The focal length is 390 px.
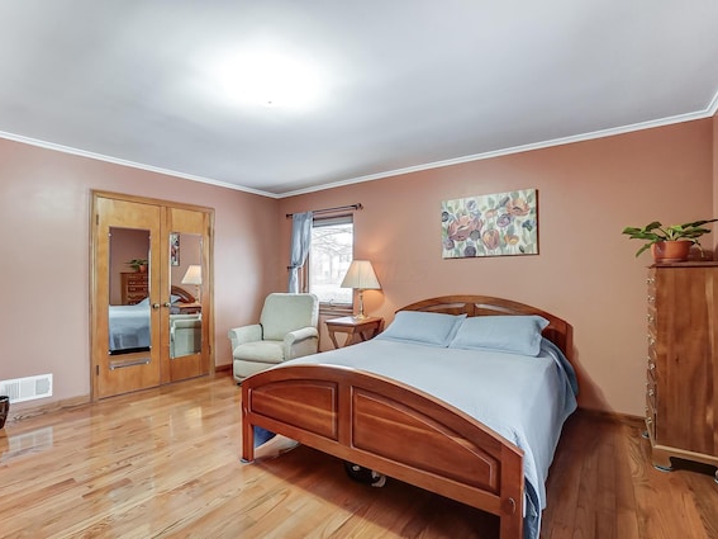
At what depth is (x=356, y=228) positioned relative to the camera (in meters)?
4.73

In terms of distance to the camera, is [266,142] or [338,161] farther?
[338,161]

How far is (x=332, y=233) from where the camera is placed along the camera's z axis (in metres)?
5.07

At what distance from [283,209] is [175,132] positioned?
8.01 feet

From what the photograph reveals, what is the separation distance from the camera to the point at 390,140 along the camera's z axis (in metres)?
3.40

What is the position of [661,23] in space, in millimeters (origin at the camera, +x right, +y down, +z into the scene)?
(1428, -1162, 1876)

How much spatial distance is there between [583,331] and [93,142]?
458 cm

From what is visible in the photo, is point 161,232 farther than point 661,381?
Yes

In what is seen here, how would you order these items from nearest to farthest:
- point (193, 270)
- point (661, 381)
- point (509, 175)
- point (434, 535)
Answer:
point (434, 535)
point (661, 381)
point (509, 175)
point (193, 270)

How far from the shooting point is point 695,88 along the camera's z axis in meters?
2.55

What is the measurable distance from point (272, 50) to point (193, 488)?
96.7 inches

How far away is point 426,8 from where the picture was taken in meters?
1.72

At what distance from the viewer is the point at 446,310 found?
4000 mm

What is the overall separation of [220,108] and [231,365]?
3.33 metres

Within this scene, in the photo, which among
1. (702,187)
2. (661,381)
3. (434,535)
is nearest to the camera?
(434,535)

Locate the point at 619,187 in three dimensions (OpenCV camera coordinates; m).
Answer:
(2.12, -0.67, 3.23)

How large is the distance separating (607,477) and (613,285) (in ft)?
5.02

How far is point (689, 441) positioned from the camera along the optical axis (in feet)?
7.93

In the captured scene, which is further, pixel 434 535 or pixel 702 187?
pixel 702 187

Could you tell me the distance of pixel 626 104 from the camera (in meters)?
2.76

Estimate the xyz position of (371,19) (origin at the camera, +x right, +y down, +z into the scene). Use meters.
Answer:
(0.06, -1.15, 1.78)

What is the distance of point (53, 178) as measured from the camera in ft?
11.3

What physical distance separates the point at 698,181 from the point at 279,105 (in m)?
3.13
